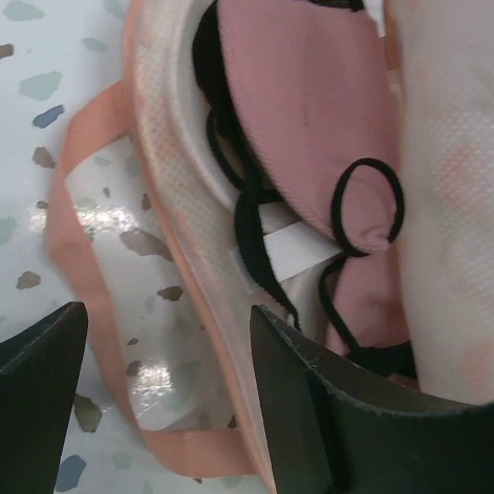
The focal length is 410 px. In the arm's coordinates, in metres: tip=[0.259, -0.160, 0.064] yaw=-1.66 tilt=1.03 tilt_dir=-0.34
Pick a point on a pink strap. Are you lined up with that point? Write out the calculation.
Pink strap: at (194, 452)
Where the gripper would land if lowered vertically: (131, 310)
Offset right in the image ≈ 0.026 m
Offset up in the image ≈ -0.061 m
Image right, in the arm's axes = (cos(yaw), sin(yaw)) = (cos(-1.66), sin(-1.66)) = (-0.089, -0.996)
Image up, in the arm's axes = (-sin(yaw), cos(yaw)) = (0.996, -0.089)
Move = offset right × image right + offset up × image up = 0.026 × (-0.089, -0.996) + (-0.061) × (0.996, -0.089) = (-0.063, -0.020) m
Target = tip + move = (0.259, -0.160) + (-0.063, -0.020) = (0.196, -0.180) m
Length of the move = √((-0.063)² + (-0.020)²) = 0.066 m
Lined up (within 0.02 m)? 0.066 ≥ 0.02, so no
